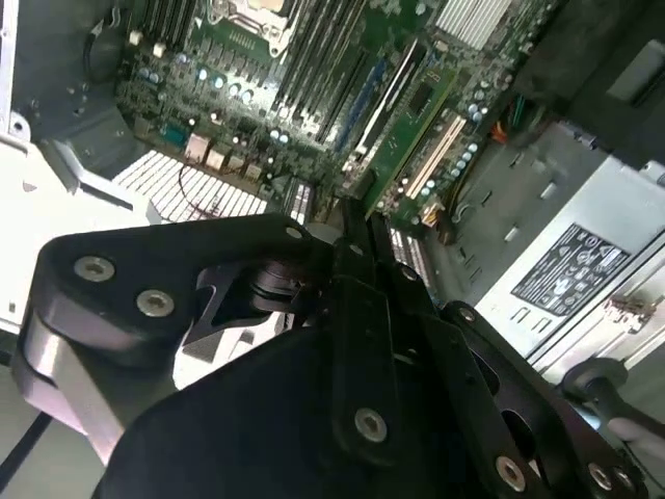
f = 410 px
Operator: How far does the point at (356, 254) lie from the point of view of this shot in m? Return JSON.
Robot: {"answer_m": 0.119}
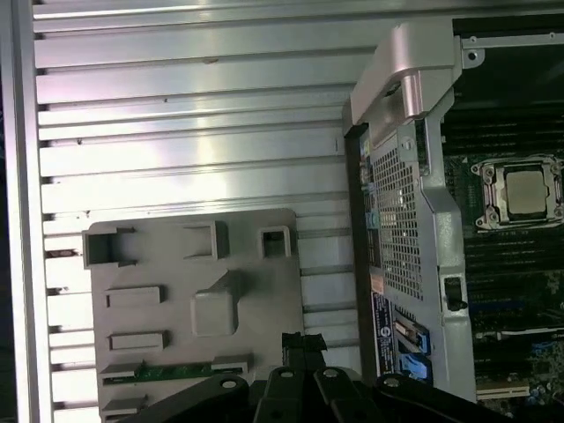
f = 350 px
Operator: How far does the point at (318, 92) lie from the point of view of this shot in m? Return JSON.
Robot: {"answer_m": 0.380}
